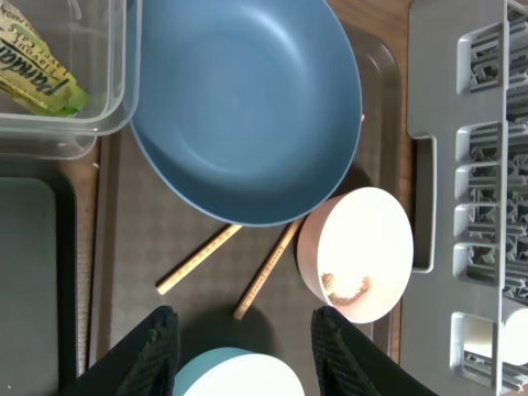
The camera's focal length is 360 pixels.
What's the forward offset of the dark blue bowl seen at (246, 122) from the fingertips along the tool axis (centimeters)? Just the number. 23.5
